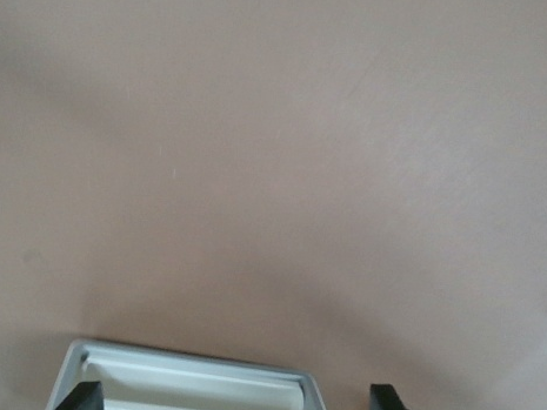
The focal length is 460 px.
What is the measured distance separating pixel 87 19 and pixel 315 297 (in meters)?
0.359

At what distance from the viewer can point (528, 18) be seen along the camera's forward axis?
44.5 cm

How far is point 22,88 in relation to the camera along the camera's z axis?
0.411 m

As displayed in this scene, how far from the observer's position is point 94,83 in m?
0.417

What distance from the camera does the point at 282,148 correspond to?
458mm

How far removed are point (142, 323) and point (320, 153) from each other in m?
0.272

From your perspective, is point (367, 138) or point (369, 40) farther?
point (367, 138)

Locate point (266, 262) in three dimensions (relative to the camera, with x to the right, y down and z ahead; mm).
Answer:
(-8, 64, 497)

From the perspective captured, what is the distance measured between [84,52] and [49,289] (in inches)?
9.70

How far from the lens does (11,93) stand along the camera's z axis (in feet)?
1.348

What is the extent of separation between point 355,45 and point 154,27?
7.19 inches

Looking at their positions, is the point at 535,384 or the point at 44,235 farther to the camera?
the point at 535,384

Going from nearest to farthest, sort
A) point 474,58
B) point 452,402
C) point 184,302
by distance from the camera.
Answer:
point 474,58 → point 184,302 → point 452,402

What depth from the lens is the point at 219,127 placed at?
1.456ft

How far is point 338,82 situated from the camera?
44.4 centimetres

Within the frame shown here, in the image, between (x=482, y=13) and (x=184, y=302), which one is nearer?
(x=482, y=13)

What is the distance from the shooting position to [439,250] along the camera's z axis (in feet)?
1.700

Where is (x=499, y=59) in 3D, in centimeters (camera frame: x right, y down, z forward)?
(21.9, -14.1, 45.5)

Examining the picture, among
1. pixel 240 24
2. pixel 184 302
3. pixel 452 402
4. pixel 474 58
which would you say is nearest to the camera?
pixel 240 24

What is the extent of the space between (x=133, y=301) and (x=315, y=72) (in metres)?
0.306

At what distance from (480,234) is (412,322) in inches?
5.16

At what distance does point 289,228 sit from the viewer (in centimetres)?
48.7

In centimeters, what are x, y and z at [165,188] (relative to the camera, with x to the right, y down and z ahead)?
(-10.8, -1.6, 45.7)
